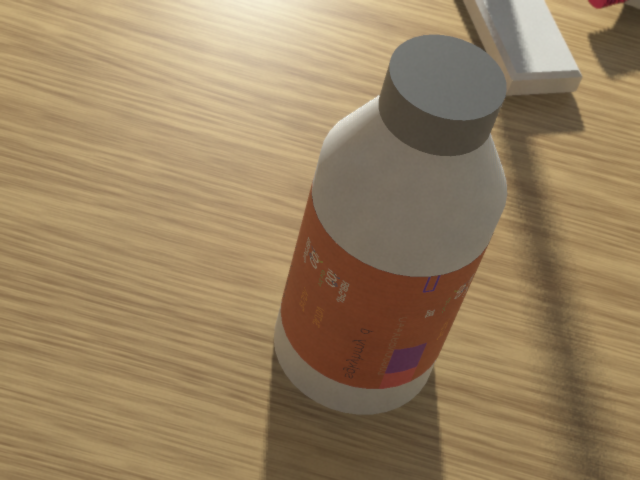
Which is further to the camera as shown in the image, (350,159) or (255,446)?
(255,446)

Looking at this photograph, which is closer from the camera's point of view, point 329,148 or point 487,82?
point 487,82

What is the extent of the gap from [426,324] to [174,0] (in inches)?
7.82

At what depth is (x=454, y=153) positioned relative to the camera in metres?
0.318

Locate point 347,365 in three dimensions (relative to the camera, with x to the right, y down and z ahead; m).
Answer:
(0.008, 0.037, 0.373)

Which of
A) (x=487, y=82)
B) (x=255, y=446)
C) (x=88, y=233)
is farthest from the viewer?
(x=88, y=233)

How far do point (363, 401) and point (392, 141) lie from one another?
0.099m

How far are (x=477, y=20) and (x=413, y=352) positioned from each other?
0.620ft

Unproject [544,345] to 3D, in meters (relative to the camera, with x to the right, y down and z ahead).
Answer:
(0.074, 0.035, 0.422)

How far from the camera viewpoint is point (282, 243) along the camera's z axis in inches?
16.91

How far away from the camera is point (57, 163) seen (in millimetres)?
434

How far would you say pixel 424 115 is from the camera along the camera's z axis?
0.309m

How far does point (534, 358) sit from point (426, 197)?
11.5 centimetres

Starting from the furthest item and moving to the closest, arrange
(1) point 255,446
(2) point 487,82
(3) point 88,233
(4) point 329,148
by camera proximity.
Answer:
1. (3) point 88,233
2. (1) point 255,446
3. (4) point 329,148
4. (2) point 487,82

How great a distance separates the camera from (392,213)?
0.326m

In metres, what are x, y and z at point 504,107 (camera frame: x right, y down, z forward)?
(0.071, -0.051, 0.490)

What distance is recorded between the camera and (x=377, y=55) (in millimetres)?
496

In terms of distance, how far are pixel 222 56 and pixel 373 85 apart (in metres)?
0.058

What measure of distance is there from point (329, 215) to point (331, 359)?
0.180 feet

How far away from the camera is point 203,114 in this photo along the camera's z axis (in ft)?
1.510

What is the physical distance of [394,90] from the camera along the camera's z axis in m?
0.312

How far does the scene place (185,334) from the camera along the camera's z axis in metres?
0.400
